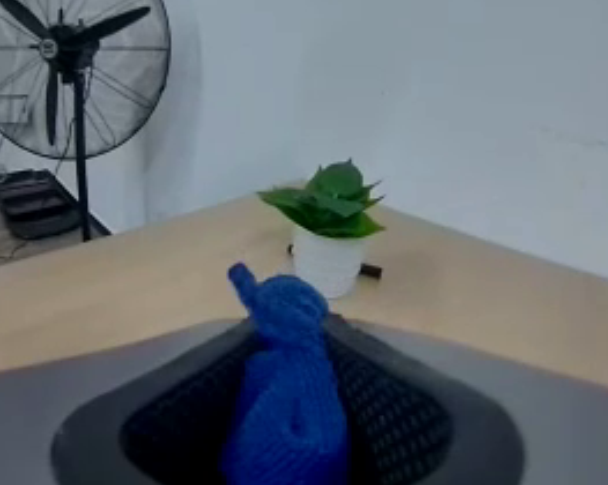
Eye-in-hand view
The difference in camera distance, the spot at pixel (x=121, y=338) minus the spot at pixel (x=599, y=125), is -11 cm.
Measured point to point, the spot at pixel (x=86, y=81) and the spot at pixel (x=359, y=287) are 107 cm apart.
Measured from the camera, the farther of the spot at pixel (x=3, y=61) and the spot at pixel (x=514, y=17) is the spot at pixel (x=3, y=61).
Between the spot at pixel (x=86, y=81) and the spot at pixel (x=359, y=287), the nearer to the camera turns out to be the spot at pixel (x=359, y=287).
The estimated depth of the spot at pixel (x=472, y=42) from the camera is 52 cm.
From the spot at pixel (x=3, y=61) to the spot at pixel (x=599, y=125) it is 153 cm.
